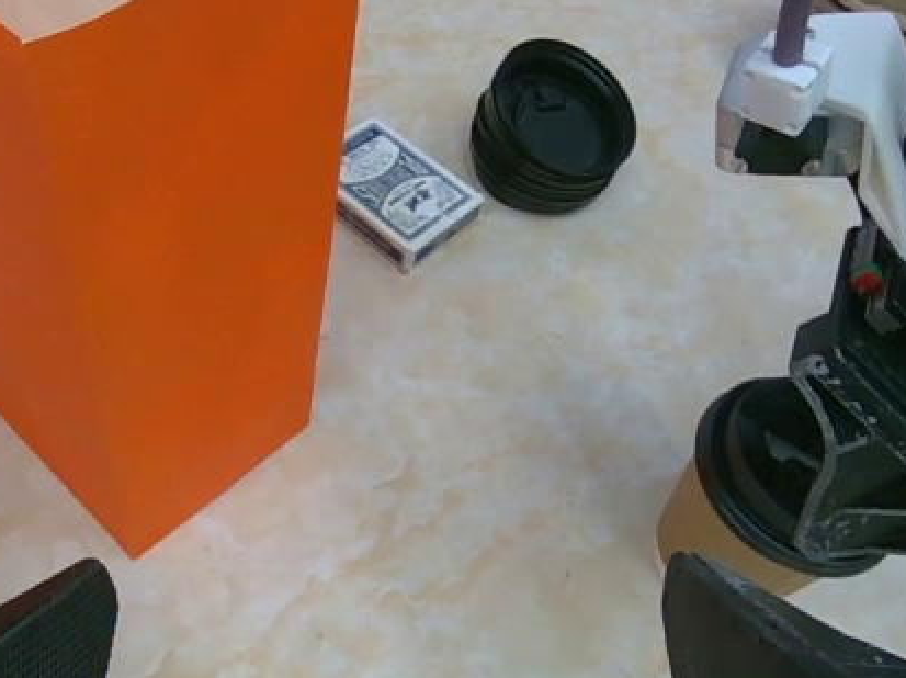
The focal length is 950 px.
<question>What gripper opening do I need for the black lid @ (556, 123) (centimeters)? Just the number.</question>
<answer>8.9</answer>
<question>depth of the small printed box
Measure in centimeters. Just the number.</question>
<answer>53.8</answer>
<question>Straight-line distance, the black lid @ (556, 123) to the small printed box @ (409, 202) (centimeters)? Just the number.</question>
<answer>10.3</answer>
